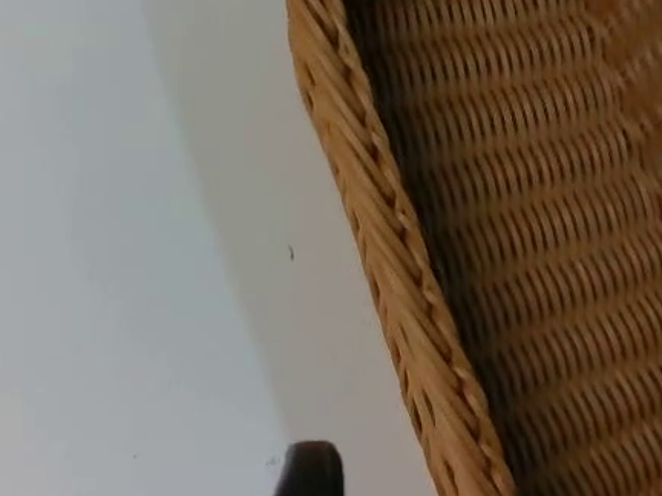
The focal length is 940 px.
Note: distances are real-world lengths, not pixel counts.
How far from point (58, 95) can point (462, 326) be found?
6.75 inches

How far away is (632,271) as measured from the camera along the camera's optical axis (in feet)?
1.312

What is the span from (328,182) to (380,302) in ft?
0.232

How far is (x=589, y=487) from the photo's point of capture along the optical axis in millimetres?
362

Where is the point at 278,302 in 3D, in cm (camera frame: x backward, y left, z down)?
(-34.3, 1.9, 2.0)

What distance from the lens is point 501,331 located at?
0.366 meters

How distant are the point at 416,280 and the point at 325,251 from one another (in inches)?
2.91

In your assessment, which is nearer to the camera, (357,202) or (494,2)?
(357,202)

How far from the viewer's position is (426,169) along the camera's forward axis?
0.374 meters

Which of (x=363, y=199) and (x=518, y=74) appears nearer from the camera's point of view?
(x=363, y=199)

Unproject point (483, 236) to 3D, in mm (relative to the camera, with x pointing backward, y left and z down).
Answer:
(-376, -61, -5)

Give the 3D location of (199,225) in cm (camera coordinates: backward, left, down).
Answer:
(-33.9, 4.8, -0.8)

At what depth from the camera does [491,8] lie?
16.14 inches

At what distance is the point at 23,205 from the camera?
0.316 m

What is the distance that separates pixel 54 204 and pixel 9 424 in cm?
7.5

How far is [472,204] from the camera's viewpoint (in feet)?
1.239

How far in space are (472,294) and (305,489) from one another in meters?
0.272

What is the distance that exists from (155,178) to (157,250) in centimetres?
2.7

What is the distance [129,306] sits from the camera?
1.051 ft

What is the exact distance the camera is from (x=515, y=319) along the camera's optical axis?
371 millimetres

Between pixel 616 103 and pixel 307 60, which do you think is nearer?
pixel 307 60
